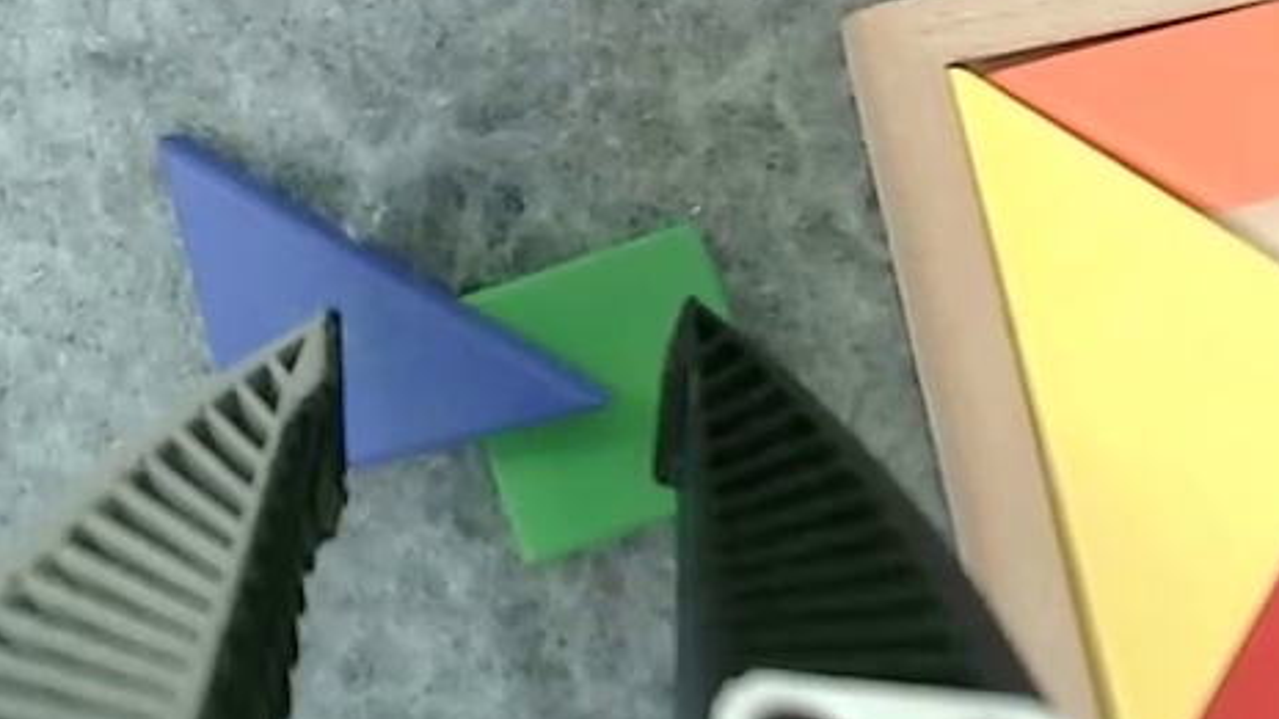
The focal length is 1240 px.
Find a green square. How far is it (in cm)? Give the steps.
Position in the image: (574, 475)
Edge pixels: (568, 262), (654, 521)
Span in the image = √((654 - 568)² + (521 - 262)²) = 273 px
Physical span ≈ 3.5 cm
Depth = focal length × physical span / span in the image = 1240 × 3.5 / 273 = 15.9 cm
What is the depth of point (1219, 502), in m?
0.16
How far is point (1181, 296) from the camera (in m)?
0.16
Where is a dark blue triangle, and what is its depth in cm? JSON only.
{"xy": [439, 376], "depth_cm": 15.2}
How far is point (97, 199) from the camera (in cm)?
17.3
